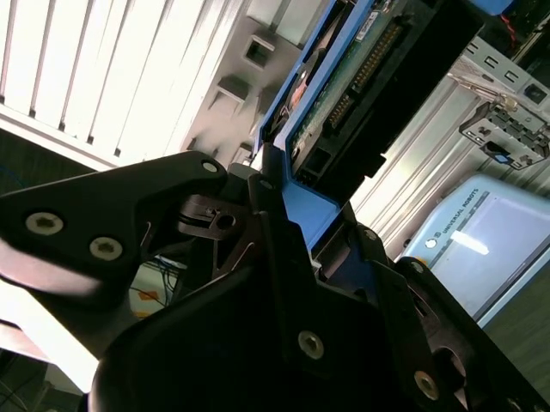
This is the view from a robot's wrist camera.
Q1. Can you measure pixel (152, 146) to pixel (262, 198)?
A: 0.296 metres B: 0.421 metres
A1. B

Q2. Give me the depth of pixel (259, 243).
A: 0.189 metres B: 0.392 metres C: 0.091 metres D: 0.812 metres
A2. C

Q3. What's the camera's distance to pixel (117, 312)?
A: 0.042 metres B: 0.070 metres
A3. B

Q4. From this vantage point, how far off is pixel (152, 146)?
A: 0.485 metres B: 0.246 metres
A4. A

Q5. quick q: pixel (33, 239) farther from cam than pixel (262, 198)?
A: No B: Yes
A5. A

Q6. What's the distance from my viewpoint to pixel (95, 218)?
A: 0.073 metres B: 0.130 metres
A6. A

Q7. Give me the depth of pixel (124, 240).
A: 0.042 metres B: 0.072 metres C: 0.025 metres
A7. B

